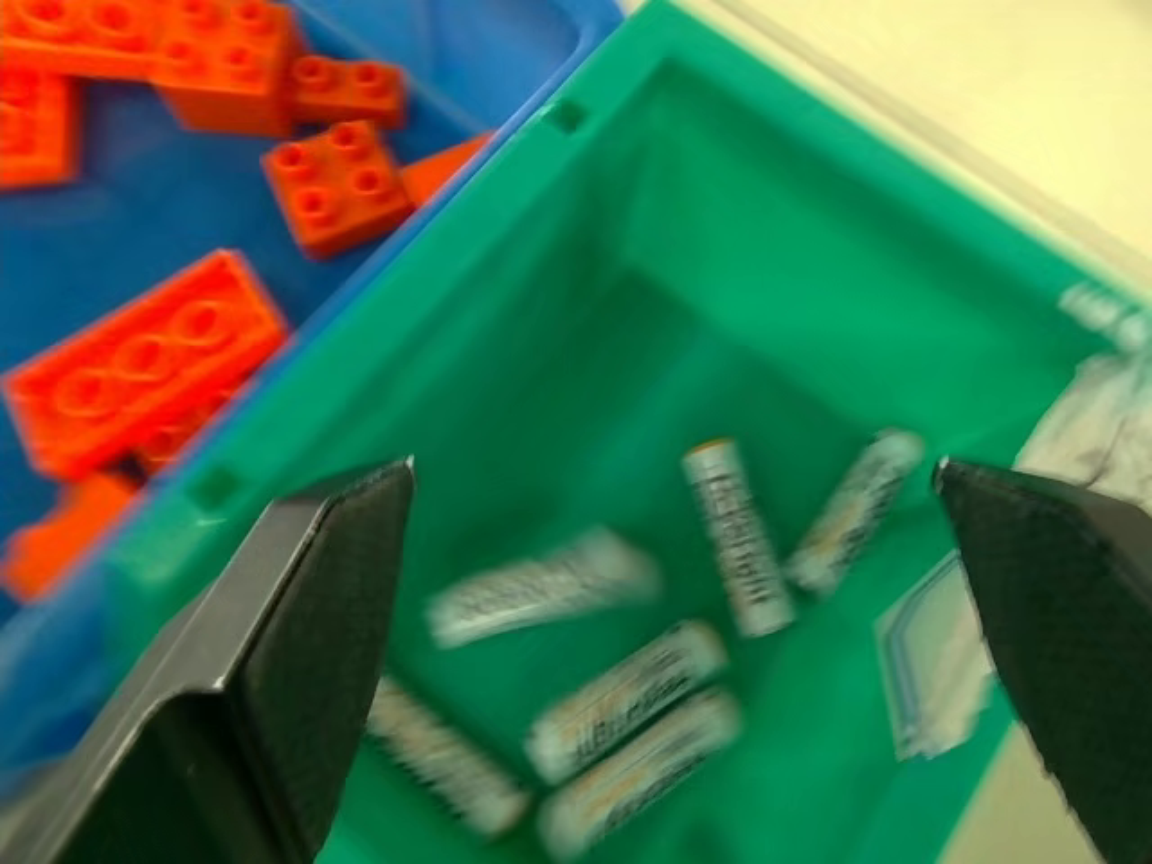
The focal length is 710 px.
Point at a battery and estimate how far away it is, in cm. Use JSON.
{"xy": [749, 567], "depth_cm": 18.3}
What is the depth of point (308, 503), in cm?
7.7
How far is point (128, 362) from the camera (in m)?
0.170
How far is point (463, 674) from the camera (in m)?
0.173
